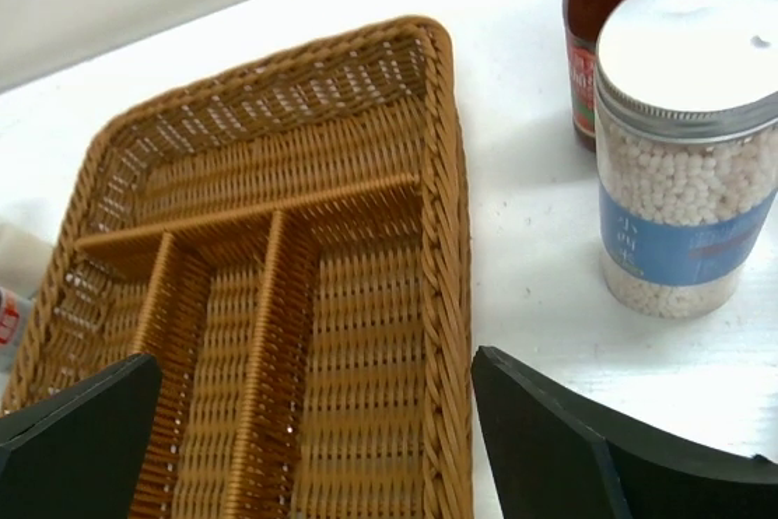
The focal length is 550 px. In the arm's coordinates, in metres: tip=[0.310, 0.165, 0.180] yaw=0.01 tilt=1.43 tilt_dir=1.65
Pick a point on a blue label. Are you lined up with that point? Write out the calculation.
Blue label: at (683, 246)
Spot straight below the gripper: (423, 446)
Gap right in the image ≈ 0.111 m
Gap up in the image ≈ 0.058 m
Image right, in the arm's axes = (cos(yaw), sin(yaw)) = (cos(0.01), sin(0.01)) = (1.000, 0.010)
Image up, in the arm's axes = (-sin(yaw), cos(yaw)) = (-0.010, 1.000)
Move = gap right * image right + gap up * image up = 0.111 * (1.000, 0.010) + 0.058 * (-0.010, 1.000) = (0.110, 0.059) m
Goal = tip + move = (0.310, 0.165) + (0.110, 0.059) = (0.420, 0.224) m
Length of the move = sqrt(0.110^2 + 0.059^2) = 0.125 m
Lined up (within 0.02 m)? 0.125 >= 0.02, so no
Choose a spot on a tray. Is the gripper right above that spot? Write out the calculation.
Tray: at (449, 231)
Spot straight below the gripper: (423, 446)
Gap right in the image ≈ 0.024 m
Gap up in the image ≈ 0.097 m
Image right, in the arm's axes = (cos(yaw), sin(yaw)) = (cos(0.01), sin(0.01)) = (1.000, 0.010)
Image up, in the arm's axes = (-sin(yaw), cos(yaw)) = (-0.010, 1.000)
Move = gap right * image right + gap up * image up = 0.024 * (1.000, 0.010) + 0.097 * (-0.010, 1.000) = (0.023, 0.097) m
Goal = tip + move = (0.310, 0.165) + (0.023, 0.097) = (0.333, 0.262) m
Length of the move = sqrt(0.023^2 + 0.097^2) = 0.100 m
Lined up (within 0.02 m)? 0.100 >= 0.02, so no
